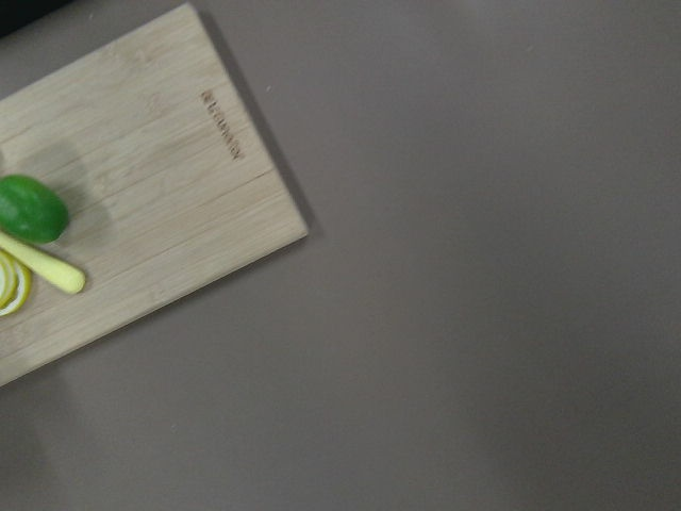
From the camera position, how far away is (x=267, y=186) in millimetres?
438

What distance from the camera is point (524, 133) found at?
1.439ft

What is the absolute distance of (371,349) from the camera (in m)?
0.441

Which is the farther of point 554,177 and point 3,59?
point 3,59

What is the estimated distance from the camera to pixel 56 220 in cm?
42.2

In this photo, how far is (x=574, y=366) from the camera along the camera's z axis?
1.409ft

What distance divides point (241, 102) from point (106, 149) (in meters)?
0.129

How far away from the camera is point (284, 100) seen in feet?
1.489

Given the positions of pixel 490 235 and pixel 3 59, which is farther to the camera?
pixel 3 59

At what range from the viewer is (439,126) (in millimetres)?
444

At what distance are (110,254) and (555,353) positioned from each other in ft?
1.322

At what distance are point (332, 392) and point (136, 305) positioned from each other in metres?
0.191

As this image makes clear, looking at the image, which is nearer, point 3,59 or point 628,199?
point 628,199

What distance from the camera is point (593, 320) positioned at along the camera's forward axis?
43.0 centimetres

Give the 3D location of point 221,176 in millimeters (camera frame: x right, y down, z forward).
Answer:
(-106, -73, 441)

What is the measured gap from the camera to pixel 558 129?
0.437m

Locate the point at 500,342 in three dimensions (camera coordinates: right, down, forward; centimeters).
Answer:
(14.0, 7.3, 43.4)

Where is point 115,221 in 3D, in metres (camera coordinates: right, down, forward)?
(-0.202, -0.033, 0.444)

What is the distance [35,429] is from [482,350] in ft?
1.367

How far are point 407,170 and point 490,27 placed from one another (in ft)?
0.490

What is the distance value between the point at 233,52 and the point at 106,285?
0.242 metres
